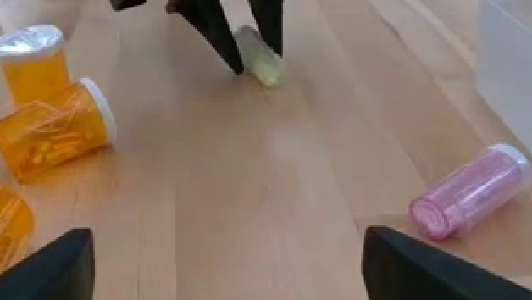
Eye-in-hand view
> Width of the pink vial @ (x=482, y=185) please. Give it in meters. Leave out the unit.
0.026
> Which one's nearer, the pink vial @ (x=482, y=185) or the white cap @ (x=29, y=43)?
pink vial
> Along its longest axis, how long is the pink vial @ (x=482, y=185) (meters)? Leave out the unit.
0.067
